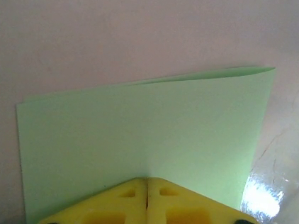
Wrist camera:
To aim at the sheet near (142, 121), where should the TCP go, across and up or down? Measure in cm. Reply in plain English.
In the wrist camera view, aligning the jaws with the sheet near (142, 121) takes a move of 0 centimetres left and 3 centimetres up.
